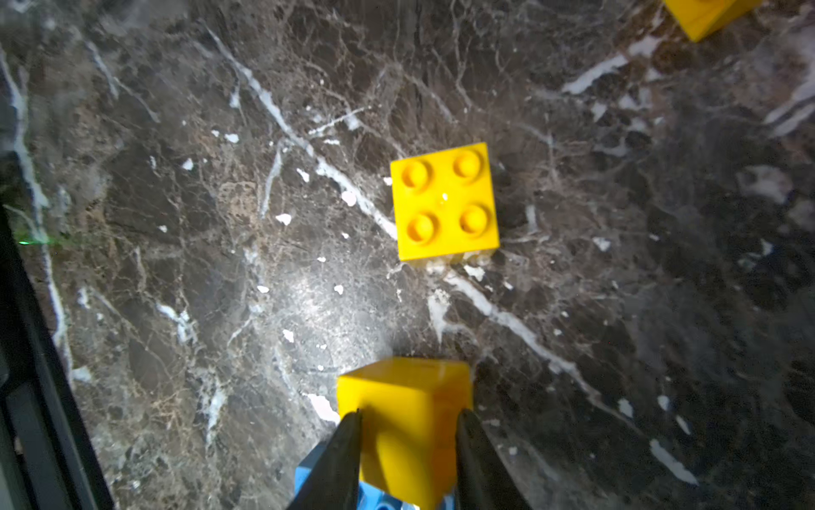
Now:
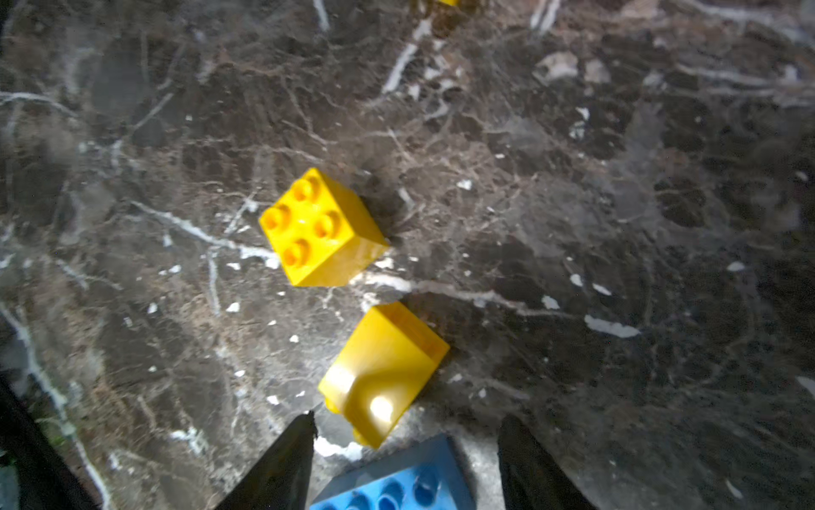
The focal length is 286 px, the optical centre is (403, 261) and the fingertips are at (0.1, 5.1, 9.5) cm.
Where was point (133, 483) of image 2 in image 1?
[97, 329]
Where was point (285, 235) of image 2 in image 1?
[417, 200]
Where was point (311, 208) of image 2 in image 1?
[462, 189]
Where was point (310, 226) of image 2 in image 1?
[454, 210]
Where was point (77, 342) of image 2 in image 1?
[82, 149]
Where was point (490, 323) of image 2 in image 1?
[556, 392]
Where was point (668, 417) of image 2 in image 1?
out of view
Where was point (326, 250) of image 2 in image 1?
[457, 245]
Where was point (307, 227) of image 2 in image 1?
[449, 207]
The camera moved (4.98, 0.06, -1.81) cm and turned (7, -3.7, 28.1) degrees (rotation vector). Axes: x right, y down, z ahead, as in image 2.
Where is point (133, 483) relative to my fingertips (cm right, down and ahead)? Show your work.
In image 1: (97, 329)
Lens distortion: small
Without the rotation = (97, 329) rotated by (-7, 3.7, -28.1) degrees = (190, 496)
Disparity in x = 190 - 133 = 57 px
Pixels from centre = 190 - 403 = -213 px
Depth = (focal length * move right - pixels from centre * move ahead) / disparity = (286 * 4.98 - (-213) * (-1.81)) / 57 = (1424.28 - 385.53) / 57 = 1038.75 / 57 = 18.2 cm
Right of the camera: about -17.3 cm
Down from the camera: about 13.2 cm
From the fingertips = (right, down, depth) - fingertips = (-17.3, 13.2, 18.2) - (0.1, 5.1, 9.5) = (-17.4, 8.1, 8.7) cm
Between the fingers? no
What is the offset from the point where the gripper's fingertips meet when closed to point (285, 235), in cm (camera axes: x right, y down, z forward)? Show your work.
In image 1: (417, 200)
Lens distortion: small
Without the rotation = (417, 200) rotated by (-7, 3.7, -28.1) degrees = (413, 231)
Disparity in x = 413 - 285 = 128 px
Pixels from centre = 413 - 403 = 10 px
Depth = (focal length * move right - pixels from centre * move ahead) / disparity = (286 * 4.98 - 10 * (-1.81)) / 128 = (1424.28 - (-18.1)) / 128 = 1442.38 / 128 = 11.3 cm
Right of the camera = (x - centre x) * depth / focal length = (285 - 403) * 11.3 / 286 = -4.7 cm
Down from the camera = (y - centre y) * depth / focal length = (235 - 261) * 11.3 / 286 = -1.0 cm
From the fingertips = (right, down, depth) - fingertips = (-4.7, -1.0, 11.3) - (0.1, 5.1, 9.5) = (-4.8, -6.1, 1.8) cm
Between the fingers? no
